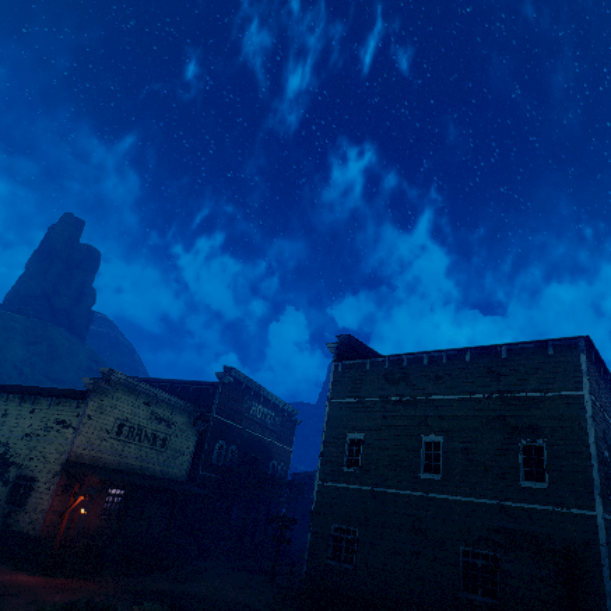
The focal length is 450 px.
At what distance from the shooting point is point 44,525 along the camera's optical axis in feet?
68.5

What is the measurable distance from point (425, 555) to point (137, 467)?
16.8 metres

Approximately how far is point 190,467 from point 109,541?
9.85 m

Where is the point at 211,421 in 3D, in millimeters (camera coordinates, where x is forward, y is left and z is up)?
(33245, 6725, -8587)

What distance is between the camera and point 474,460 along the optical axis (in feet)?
57.2

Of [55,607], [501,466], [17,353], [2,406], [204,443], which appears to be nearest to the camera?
[55,607]

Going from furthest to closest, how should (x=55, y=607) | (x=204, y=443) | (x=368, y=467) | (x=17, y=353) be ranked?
(x=17, y=353), (x=204, y=443), (x=368, y=467), (x=55, y=607)

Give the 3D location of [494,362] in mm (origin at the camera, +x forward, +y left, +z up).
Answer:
(18511, -8010, -2472)

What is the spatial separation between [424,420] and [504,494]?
431 centimetres

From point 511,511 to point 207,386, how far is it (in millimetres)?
23909

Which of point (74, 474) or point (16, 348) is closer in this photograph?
point (74, 474)

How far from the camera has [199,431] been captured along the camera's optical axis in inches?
1309

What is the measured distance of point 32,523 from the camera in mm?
20970

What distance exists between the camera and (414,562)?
57.0 ft

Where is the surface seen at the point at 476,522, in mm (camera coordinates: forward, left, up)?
(16511, -6419, -8133)

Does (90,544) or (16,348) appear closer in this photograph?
(90,544)

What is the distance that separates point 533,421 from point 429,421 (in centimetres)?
425

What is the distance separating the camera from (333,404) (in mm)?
23139

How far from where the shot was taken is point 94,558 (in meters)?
21.4

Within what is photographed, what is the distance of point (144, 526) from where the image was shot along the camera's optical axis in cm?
2678

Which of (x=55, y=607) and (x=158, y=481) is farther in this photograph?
(x=158, y=481)

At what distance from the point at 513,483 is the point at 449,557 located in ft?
12.1

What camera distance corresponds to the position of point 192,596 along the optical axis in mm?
18459
